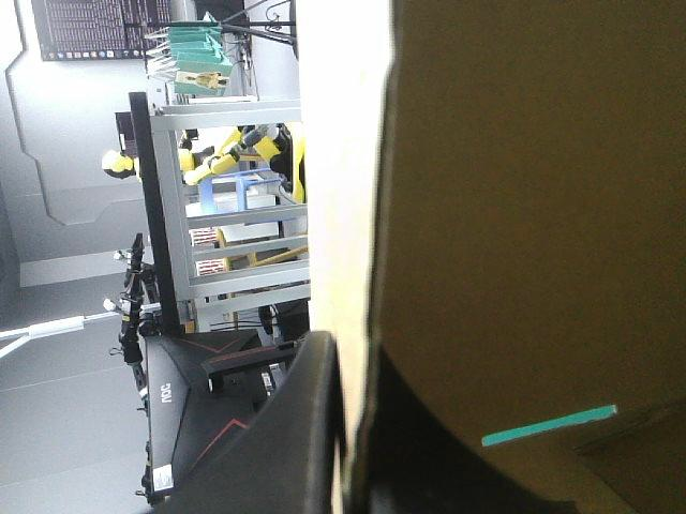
Input: please estimate depth for the spot at x=230, y=413
a. 2.99 m b. 1.76 m
Output: a
Input: Determine whether the spot at x=185, y=471 is positioned at a distance of less than 1 m from the camera.
a. No b. Yes
Output: a
Input: What is the direct line distance between the spot at x=185, y=471 and the spot at x=230, y=413?
a. 4.36 m b. 1.06 m c. 0.52 m d. 2.15 m
Output: c
Input: Estimate the camera's range to the spot at x=230, y=429.
a. 1.54 m b. 5.22 m c. 9.62 m d. 2.83 m
Output: d
